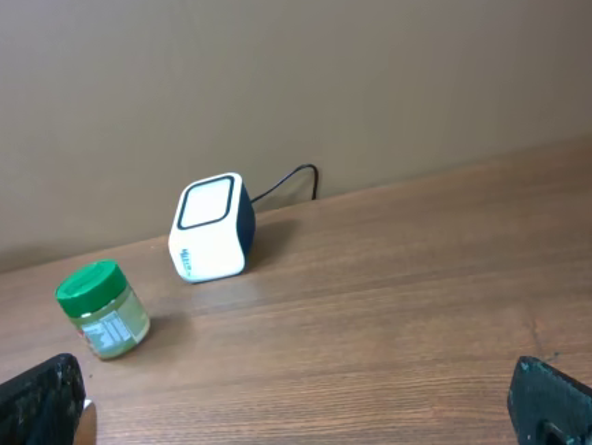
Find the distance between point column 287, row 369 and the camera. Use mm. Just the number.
366
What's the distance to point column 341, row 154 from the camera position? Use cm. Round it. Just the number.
62
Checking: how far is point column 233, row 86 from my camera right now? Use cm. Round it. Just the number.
59
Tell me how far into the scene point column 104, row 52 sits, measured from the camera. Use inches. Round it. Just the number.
23
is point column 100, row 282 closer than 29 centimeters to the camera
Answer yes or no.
no
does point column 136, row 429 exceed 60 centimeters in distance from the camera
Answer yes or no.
no
